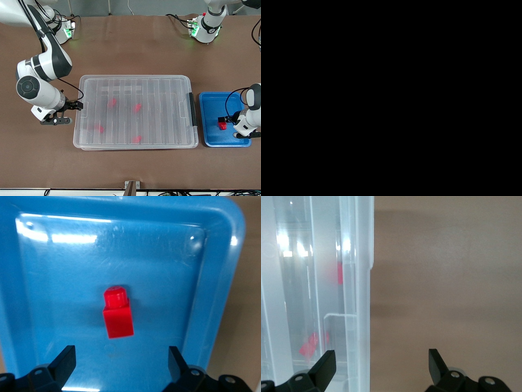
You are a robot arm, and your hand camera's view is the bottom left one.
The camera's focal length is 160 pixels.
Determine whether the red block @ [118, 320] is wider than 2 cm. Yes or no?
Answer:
yes
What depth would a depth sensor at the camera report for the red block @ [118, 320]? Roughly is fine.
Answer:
The red block @ [118, 320] sits about 19 cm away.
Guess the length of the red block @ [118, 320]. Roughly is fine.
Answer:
It comes to about 6 cm.
